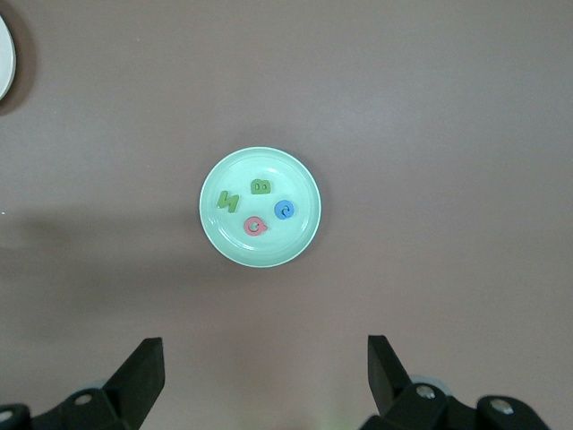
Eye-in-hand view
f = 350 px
Need depth of the pale green plate at (301, 246) from the camera. Roughly is fine.
Answer:
The pale green plate at (301, 246) sits about 57 centimeters away.
Where along the depth axis is point (118, 43), counting from the camera? Roughly is fine.
Answer:
The depth is 55 centimeters.
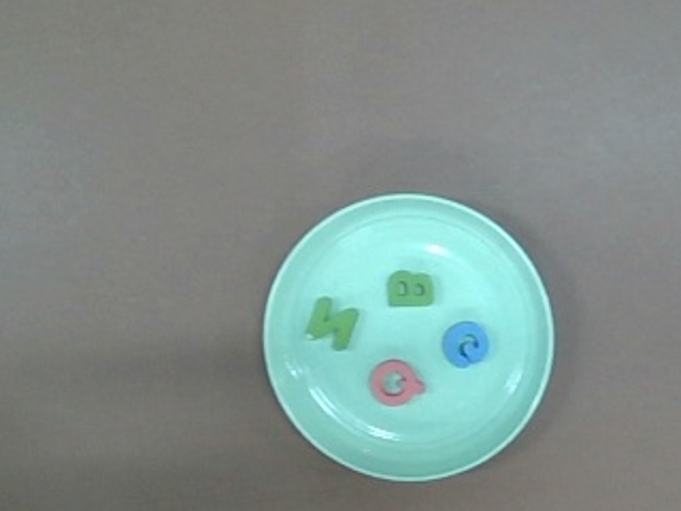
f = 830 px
Need depth of point (411, 429) from the camera. Roughly is fine.
Answer:
Point (411, 429) sits about 58 centimeters away.
Where along the depth axis is the pale green plate at (305, 420), counting from the camera? Roughly is fine.
Answer:
The depth is 58 centimeters.
